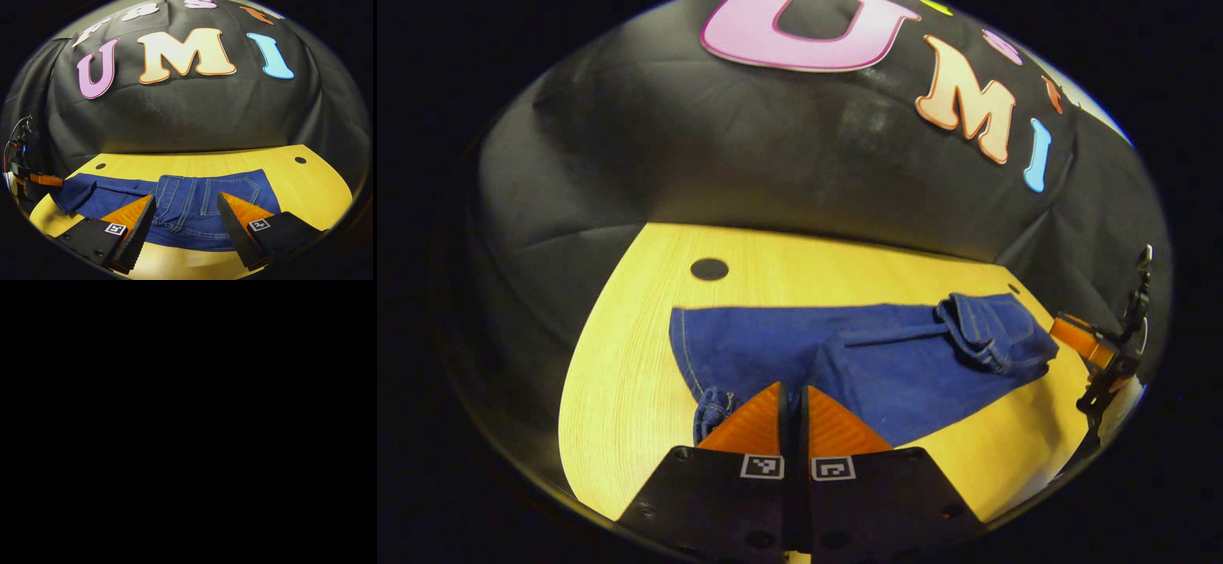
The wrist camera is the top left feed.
Which would the camera see as farther away: the waist @ [207, 194] or point [153, 114]?
Answer: point [153, 114]
Which would the camera see as farther away: point [134, 186] or point [219, 113]?
Answer: point [219, 113]
Say the depth of point [151, 77]. Answer in metres.
Answer: 0.394
Compute the depth of point [245, 164] in camera coordinates. Answer in metres.
Answer: 0.403
